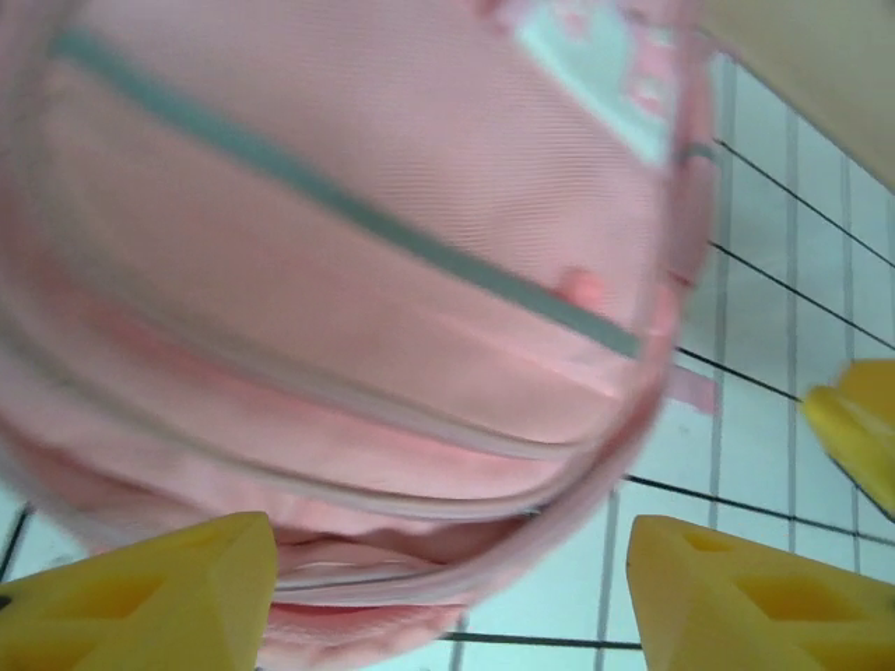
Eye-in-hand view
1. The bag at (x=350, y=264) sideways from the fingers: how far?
Probably 3.1 centimetres to the left.
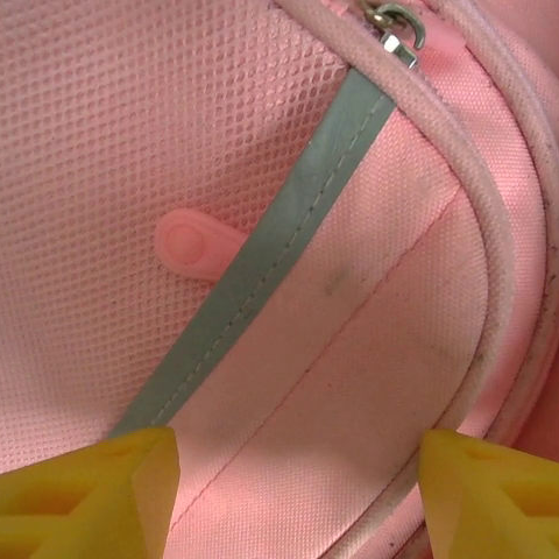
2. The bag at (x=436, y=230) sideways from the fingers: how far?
Probably 3.0 centimetres to the right.
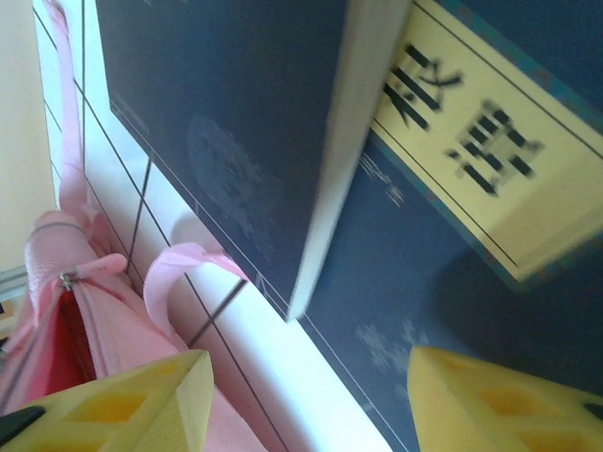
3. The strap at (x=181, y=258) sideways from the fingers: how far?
Probably 7.2 centimetres to the left.
